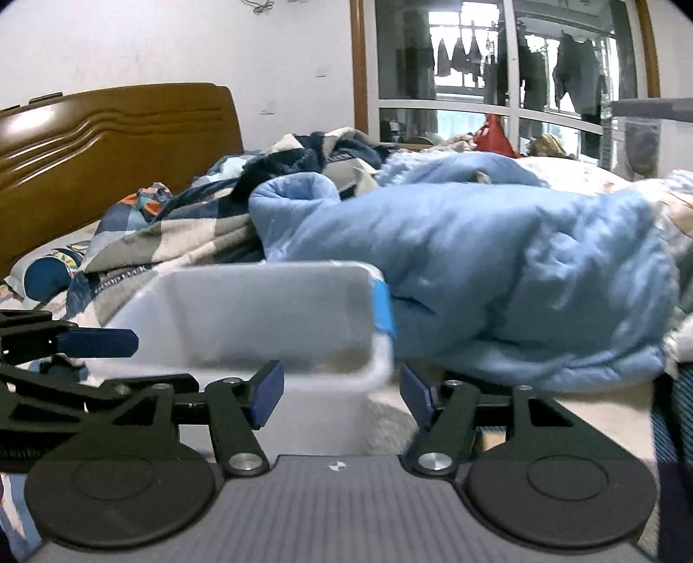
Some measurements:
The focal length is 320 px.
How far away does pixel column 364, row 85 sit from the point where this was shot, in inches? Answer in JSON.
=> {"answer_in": 79.9}
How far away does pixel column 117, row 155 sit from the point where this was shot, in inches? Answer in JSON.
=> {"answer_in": 40.5}
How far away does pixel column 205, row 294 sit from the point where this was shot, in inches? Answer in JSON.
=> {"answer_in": 14.6}
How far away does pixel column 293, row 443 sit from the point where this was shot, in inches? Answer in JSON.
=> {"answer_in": 9.9}
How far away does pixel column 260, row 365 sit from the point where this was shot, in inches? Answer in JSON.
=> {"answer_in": 16.5}
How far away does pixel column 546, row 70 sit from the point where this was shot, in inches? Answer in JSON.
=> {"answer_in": 70.5}
